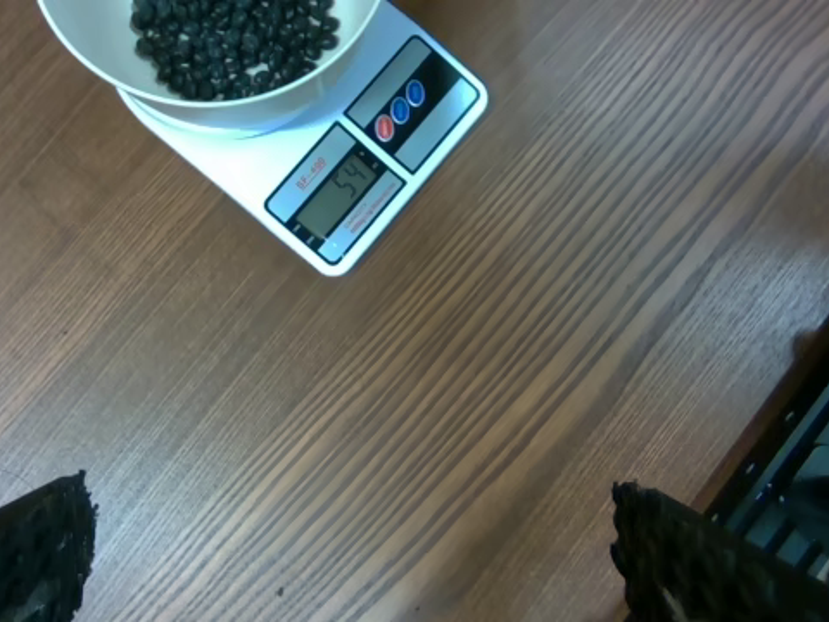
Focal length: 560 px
the scale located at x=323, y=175 left-right offset from the gripper axis (cm):
left: 2.5
fingertip plane to the scale (cm):
25.7
